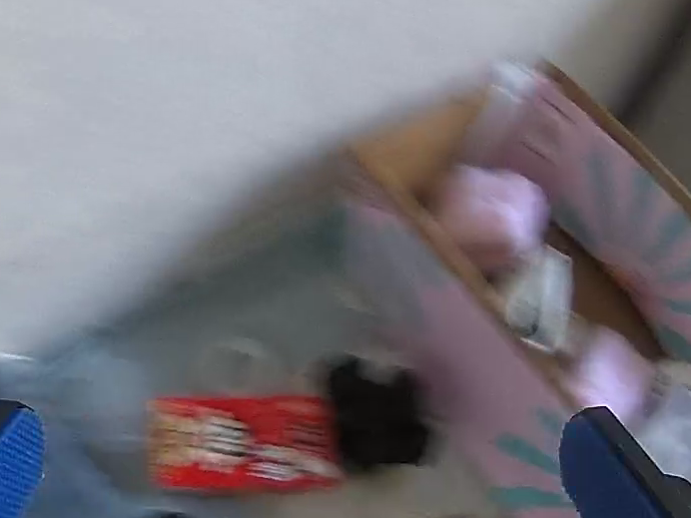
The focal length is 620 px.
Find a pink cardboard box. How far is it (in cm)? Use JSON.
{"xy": [662, 278], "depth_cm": 36.4}
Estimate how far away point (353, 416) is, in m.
0.322
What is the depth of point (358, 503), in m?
0.324
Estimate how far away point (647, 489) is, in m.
0.078
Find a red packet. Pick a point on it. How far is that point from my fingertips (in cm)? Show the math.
Where the fingertips would meet: at (302, 412), depth ≈ 13.1 cm
Red packet: at (207, 445), depth ≈ 30.6 cm
Ahead = object depth - fingertip depth = 30.6 - 13.1 = 17.5 cm
Right of the fingertips ≈ -5.0 cm
Down from the fingertips ≈ 6.6 cm
Total distance = sqrt(ahead^2 + right^2 + down^2) = sqrt(17.5^2 + (-5.0)^2 + 6.6^2) = 19.4 cm
